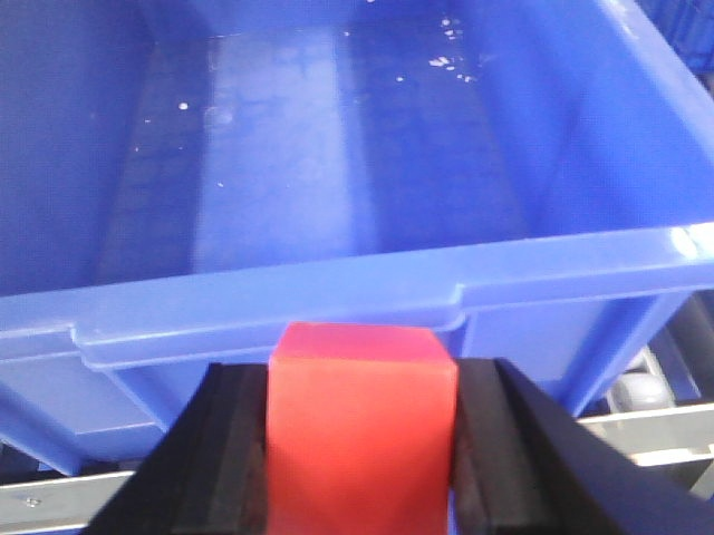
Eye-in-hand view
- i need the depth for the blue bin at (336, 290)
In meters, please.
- About 0.177 m.
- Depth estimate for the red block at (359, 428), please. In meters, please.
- About 0.095 m.
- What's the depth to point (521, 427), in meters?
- About 0.090 m.
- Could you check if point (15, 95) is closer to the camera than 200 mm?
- No.
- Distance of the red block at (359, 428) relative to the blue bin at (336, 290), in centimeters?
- About 8.4 cm.
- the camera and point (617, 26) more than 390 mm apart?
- No.
